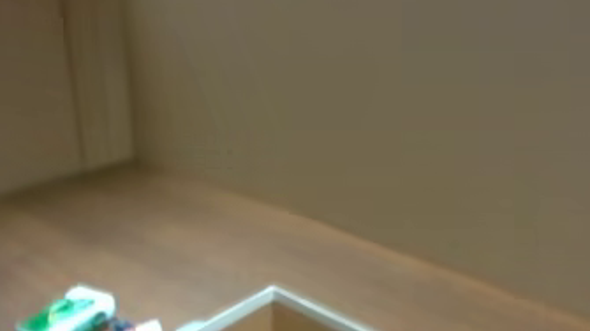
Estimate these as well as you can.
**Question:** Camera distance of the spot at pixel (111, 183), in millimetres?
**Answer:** About 1009 millimetres

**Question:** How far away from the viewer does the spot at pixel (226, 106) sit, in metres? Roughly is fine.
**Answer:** About 0.94 metres

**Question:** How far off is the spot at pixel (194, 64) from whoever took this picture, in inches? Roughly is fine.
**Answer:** About 38 inches

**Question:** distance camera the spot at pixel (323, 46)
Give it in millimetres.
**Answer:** About 776 millimetres

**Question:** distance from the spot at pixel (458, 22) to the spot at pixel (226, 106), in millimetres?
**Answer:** About 419 millimetres

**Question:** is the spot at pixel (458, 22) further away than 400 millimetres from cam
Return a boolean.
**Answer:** True

